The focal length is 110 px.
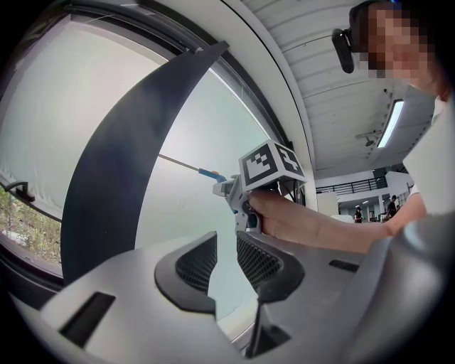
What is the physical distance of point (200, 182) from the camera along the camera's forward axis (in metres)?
0.337

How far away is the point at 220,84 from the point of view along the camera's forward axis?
20.81 inches

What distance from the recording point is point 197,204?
12.46 inches

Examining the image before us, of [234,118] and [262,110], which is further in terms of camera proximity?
[262,110]

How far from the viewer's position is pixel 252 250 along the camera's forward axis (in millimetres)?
76

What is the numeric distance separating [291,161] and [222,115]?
460 millimetres

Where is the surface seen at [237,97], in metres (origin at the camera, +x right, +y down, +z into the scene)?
(0.083, -0.576, 0.627)

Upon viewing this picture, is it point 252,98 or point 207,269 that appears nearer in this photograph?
point 207,269

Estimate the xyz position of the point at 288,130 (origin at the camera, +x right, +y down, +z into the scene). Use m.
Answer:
(0.979, -0.772, 1.417)

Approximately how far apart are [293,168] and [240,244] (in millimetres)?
122

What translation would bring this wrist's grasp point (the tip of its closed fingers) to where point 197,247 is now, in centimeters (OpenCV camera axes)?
(-2.8, -0.4, -3.9)

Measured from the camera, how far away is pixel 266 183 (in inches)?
5.21

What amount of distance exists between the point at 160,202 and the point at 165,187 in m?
0.040

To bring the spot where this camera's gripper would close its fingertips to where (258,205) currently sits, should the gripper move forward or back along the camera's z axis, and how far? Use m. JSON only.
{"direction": "forward", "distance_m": 0.052}

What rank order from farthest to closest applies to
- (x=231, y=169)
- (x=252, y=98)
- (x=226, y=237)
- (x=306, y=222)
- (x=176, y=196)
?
(x=252, y=98), (x=231, y=169), (x=226, y=237), (x=176, y=196), (x=306, y=222)

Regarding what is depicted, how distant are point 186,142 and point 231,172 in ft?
0.718

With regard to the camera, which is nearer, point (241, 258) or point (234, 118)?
point (241, 258)

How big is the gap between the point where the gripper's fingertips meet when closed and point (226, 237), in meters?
0.311

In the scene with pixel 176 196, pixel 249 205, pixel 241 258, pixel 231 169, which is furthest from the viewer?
pixel 231 169

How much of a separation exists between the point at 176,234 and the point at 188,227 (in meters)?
0.037

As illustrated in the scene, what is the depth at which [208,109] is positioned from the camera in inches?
16.42

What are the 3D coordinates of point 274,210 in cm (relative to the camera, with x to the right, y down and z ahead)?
(7.2, 4.3, 14.7)

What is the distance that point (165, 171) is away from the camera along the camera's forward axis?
26.0 cm

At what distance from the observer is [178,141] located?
0.986 feet

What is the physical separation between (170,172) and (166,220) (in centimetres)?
12.5

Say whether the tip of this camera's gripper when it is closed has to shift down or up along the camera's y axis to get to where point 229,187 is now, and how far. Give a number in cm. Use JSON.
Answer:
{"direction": "up", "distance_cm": 4.0}

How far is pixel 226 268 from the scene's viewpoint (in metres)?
0.348
